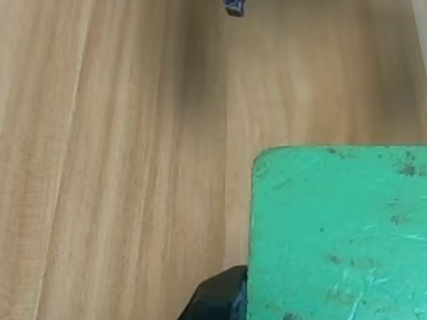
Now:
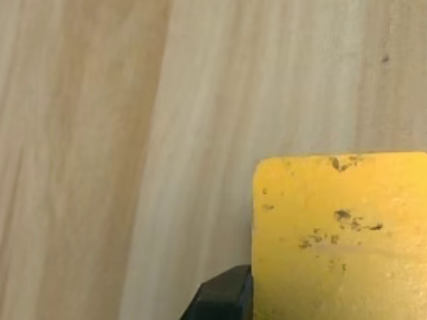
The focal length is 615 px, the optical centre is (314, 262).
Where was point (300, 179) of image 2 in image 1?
moved
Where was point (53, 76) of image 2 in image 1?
out of view
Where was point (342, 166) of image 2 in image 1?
moved
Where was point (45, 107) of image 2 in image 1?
out of view
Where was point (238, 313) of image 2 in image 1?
on the gripper
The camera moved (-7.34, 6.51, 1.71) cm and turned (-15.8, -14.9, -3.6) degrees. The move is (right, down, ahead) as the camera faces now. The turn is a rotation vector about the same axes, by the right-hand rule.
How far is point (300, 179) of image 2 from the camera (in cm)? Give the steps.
In image 1: it moved, so can't triangulate
Estimated depth ≈ 11.6 cm
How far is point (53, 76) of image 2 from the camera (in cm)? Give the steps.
In image 1: out of view, so can't triangulate
Estimated depth ≈ 18.5 cm
